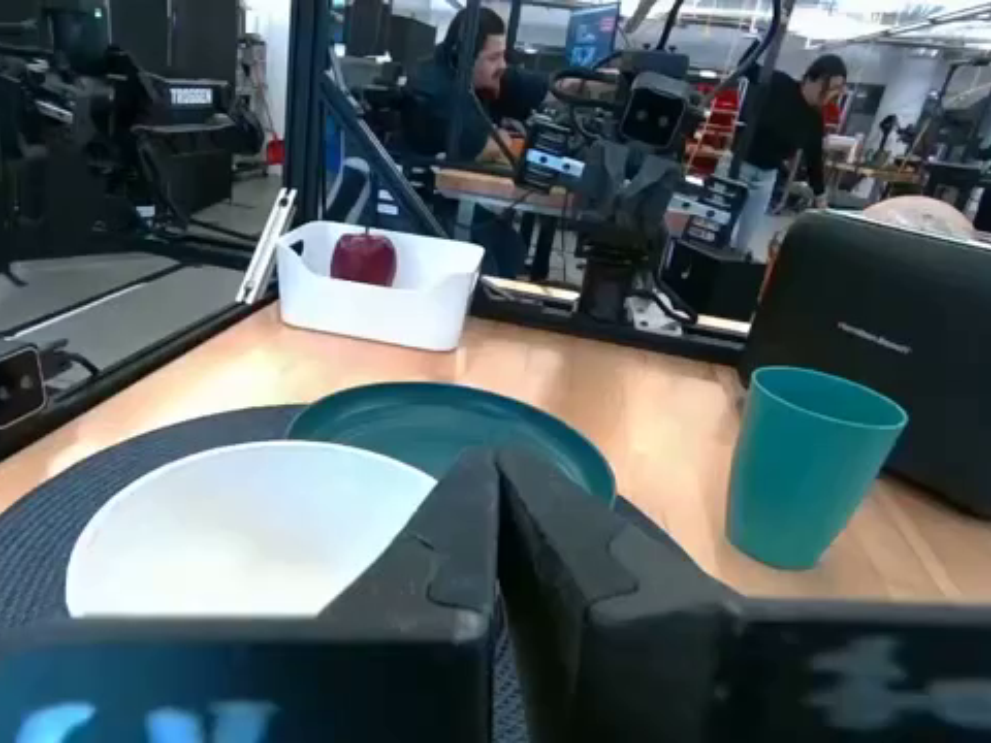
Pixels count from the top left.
**Distance, please: fingertips to the cup at x=822, y=424. No need to be exact. Reply in plain English.**
Roughly 310mm.

